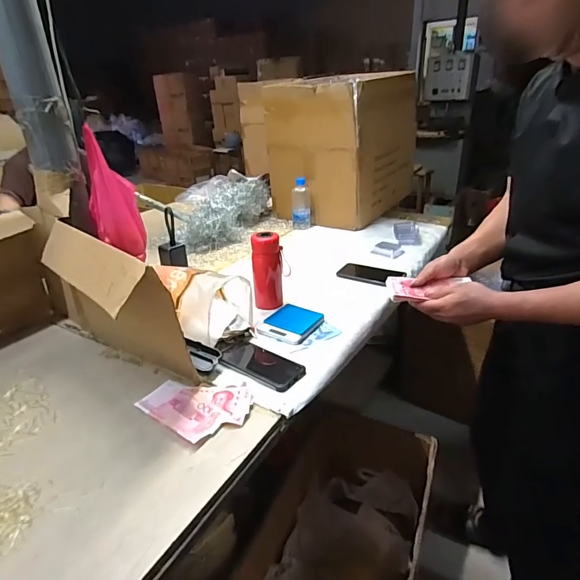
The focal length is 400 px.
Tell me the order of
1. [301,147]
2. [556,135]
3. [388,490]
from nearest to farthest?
[556,135]
[388,490]
[301,147]

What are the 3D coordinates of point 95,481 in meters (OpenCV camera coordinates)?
(-0.270, 0.266, 0.556)

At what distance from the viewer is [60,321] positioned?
0.946 m

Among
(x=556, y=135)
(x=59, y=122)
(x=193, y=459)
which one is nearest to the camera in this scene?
(x=193, y=459)

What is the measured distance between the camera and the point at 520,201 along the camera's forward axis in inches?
30.09

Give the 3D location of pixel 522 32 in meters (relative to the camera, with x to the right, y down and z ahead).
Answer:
(0.345, -0.381, 0.599)

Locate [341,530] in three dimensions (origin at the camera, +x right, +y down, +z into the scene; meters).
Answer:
(0.138, 0.648, 1.091)

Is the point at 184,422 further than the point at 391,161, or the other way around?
the point at 391,161

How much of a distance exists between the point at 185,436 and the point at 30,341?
51.8 cm

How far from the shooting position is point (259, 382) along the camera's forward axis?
715 millimetres

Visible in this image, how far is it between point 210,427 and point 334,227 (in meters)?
1.054

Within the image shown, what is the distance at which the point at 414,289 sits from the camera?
2.563ft

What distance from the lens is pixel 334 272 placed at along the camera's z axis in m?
1.156

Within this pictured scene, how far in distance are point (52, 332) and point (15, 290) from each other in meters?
0.125

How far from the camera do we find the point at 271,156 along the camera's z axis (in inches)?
61.57

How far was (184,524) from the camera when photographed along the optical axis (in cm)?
49.3

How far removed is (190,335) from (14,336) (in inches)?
17.84

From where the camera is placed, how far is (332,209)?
1514 mm

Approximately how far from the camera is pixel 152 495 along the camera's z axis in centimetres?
53.0

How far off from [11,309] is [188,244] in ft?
1.841

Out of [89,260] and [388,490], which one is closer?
[89,260]

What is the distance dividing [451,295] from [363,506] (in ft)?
2.363
